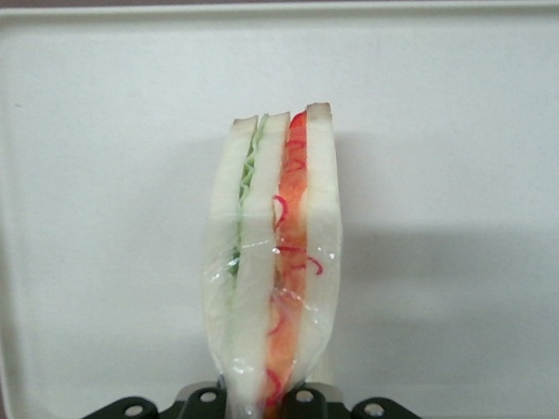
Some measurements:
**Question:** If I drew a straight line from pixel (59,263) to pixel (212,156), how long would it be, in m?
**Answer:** 0.117 m

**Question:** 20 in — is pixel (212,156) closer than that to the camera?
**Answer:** yes

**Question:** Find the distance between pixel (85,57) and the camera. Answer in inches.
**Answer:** 9.7 in

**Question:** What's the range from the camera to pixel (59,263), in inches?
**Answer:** 10.4 in

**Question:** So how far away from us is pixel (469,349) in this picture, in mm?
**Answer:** 253 mm

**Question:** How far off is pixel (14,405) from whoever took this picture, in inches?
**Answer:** 10.7 in

